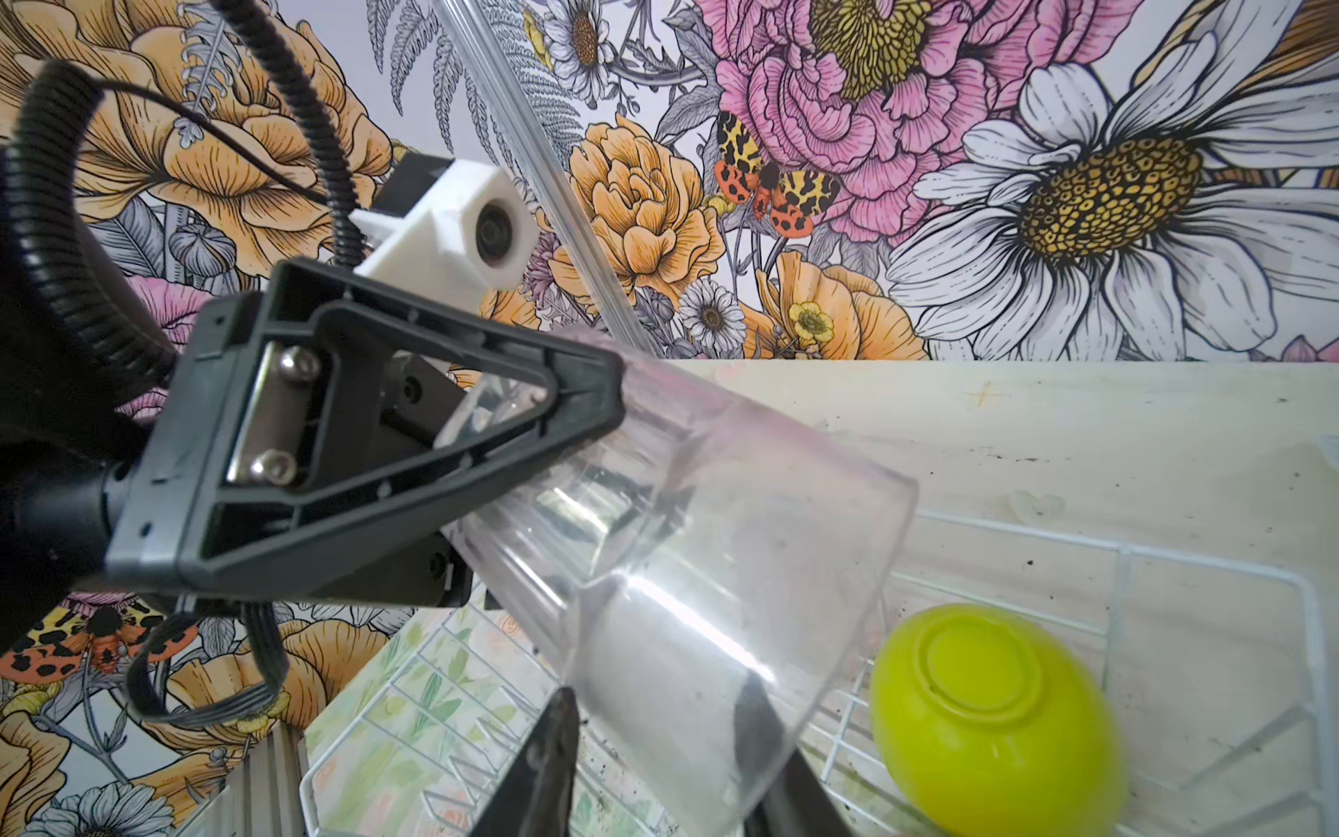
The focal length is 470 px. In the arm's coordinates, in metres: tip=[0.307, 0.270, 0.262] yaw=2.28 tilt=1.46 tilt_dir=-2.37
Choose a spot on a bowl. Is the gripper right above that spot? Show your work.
Bowl: pixel (997, 736)
Spot straight below the gripper: below the picture
Offset right in the picture ≈ 0.083 m
Offset up in the picture ≈ 0.050 m
Picture right, in the arm's axes = (cos(yaw), sin(yaw)) = (cos(2.28), sin(2.28)) = (-0.651, 0.759)
Picture up, in the arm's axes = (-sin(yaw), cos(yaw)) = (-0.759, -0.651)
Move = offset right * picture right + offset up * picture up = 0.083 * (-0.651, 0.759) + 0.050 * (-0.759, -0.651) = (-0.092, 0.030) m
New position = tip + move = (0.307, 0.270) + (-0.092, 0.030) = (0.215, 0.300) m
Length of the move = sqrt((-0.092)^2 + 0.030^2) = 0.097 m
Lined up (within 0.02 m)? 0.097 >= 0.02, so no
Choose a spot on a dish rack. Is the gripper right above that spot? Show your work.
Dish rack: pixel (1197, 635)
Spot straight below the gripper: below the picture
Offset right in the picture ≈ 0.212 m
Offset up in the picture ≈ 0.107 m
Picture right, in the arm's axes = (cos(yaw), sin(yaw)) = (cos(2.28), sin(2.28)) = (-0.651, 0.759)
Picture up, in the arm's axes = (-sin(yaw), cos(yaw)) = (-0.759, -0.651)
Move = offset right * picture right + offset up * picture up = 0.212 * (-0.651, 0.759) + 0.107 * (-0.759, -0.651) = (-0.219, 0.091) m
New position = tip + move = (0.307, 0.270) + (-0.219, 0.091) = (0.088, 0.361) m
Length of the move = sqrt((-0.219)^2 + 0.091^2) = 0.237 m
Lined up (within 0.02 m)? 0.237 >= 0.02, so no
